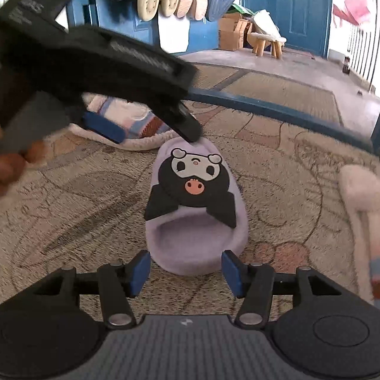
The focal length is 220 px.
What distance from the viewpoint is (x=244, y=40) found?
5.318 feet

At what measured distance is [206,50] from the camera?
4.736 feet

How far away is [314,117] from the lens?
1.335 feet

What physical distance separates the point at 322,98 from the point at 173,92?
0.863m

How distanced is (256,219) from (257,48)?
5.395 feet

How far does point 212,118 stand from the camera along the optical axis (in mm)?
421

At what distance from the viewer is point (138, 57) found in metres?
0.081

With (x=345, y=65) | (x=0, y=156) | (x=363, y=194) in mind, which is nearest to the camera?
(x=0, y=156)

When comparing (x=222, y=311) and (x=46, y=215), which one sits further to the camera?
(x=46, y=215)

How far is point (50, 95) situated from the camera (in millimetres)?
99

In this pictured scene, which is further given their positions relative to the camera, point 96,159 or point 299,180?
point 96,159

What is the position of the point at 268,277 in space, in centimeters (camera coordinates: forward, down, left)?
(8.2, 3.5, -3.2)

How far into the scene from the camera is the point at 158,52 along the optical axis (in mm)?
82

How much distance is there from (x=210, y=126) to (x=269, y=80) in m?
0.627

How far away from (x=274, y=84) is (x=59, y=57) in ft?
2.841

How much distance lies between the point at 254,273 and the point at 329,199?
228mm

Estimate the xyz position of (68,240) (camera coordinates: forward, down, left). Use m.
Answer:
(0.222, 0.057, 0.139)

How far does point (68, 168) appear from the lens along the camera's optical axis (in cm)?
32.2

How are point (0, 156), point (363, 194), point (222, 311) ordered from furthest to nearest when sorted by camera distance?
point (363, 194) > point (222, 311) > point (0, 156)

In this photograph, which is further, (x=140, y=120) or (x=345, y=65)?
(x=345, y=65)

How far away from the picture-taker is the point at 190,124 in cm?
12.2

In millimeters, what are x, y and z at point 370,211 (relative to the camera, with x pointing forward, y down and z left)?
(201, 22, -216)

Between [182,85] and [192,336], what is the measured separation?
3.51 inches
